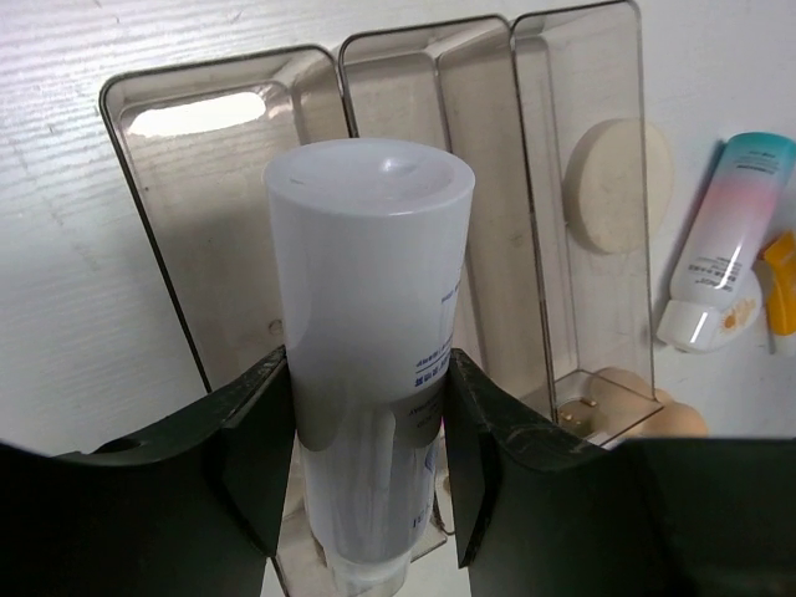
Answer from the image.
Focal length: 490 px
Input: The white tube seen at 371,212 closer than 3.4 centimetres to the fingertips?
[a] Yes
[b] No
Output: [b] No
